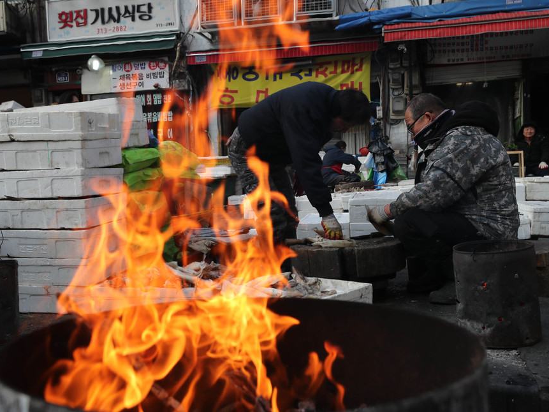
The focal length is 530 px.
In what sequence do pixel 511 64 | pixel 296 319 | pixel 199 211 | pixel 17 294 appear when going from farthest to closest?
1. pixel 511 64
2. pixel 199 211
3. pixel 17 294
4. pixel 296 319

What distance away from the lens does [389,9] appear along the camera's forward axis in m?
11.5

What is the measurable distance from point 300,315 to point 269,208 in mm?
3013

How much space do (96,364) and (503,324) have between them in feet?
7.81

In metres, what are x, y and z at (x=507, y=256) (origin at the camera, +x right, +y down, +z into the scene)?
(1.37, 0.29, 3.14)

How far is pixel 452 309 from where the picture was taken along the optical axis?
13.4ft

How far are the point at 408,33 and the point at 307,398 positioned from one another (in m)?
10.5

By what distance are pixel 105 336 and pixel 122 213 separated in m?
2.90

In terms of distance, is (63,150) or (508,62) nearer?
(63,150)

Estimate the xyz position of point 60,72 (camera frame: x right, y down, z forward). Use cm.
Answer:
(-605, -377, 1507)

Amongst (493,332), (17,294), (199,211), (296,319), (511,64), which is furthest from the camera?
(511,64)

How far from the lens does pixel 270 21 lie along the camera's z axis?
13.1 meters

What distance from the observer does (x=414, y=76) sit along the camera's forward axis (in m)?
12.8

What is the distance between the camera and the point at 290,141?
447cm

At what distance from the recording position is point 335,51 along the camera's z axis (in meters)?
12.7

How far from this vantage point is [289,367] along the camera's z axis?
2.24 m

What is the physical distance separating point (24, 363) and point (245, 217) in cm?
582

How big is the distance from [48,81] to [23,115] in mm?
12033

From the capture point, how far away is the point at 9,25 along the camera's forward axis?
14349mm

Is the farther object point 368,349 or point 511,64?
point 511,64

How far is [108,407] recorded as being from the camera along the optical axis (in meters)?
1.80

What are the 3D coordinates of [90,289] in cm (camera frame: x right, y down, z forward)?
(-139, 63, 403)

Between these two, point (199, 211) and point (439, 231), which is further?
point (199, 211)
